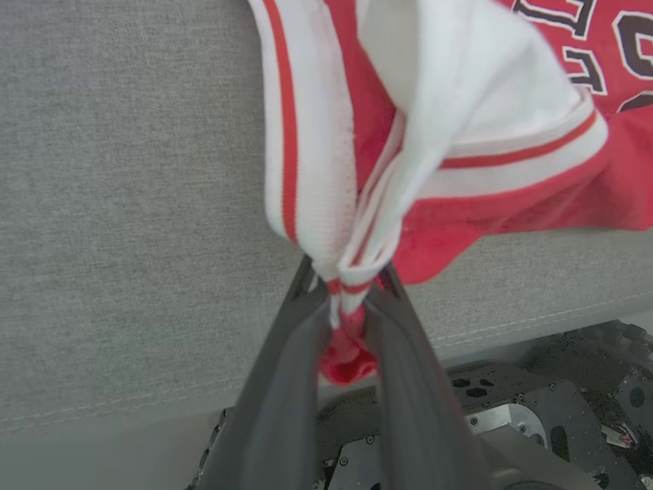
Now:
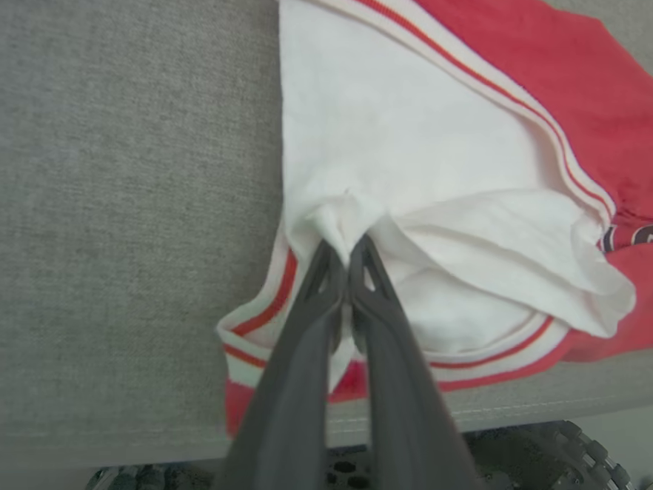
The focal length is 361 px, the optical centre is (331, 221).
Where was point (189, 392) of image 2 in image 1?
[236, 351]
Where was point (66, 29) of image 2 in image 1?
[77, 119]
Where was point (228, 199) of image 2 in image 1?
[225, 208]
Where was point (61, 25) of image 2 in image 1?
[73, 117]
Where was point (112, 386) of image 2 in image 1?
[183, 355]
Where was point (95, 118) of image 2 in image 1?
[116, 177]
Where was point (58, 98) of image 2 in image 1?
[89, 170]
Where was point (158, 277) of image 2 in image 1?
[192, 276]
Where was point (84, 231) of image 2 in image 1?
[133, 256]
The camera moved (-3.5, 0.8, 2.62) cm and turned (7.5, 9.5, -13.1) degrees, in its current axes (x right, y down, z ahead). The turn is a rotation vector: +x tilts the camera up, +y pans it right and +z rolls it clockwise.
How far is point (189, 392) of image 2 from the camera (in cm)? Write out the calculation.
Match in image 1: (236, 351)
Lens distortion: small
Corrected for the turn = (236, 351) rotated by (-7.5, -9.5, 13.1) degrees = (124, 382)
Parallax in x = 124 - 189 = -65 px
Pixels from centre = 124 - 331 = -207 px
Depth = (focal length * move right - pixels from centre * move ahead) / parallax = (361 * (-3.5) - (-207) * 2.62) / (-65) = (-1263.5 - (-542.34)) / (-65) = -721.16 / (-65) = 11.1 cm
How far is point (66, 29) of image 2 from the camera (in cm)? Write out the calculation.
Match in image 1: (77, 119)
Lens distortion: too large to triangulate
Estimated depth: about 9.9 cm
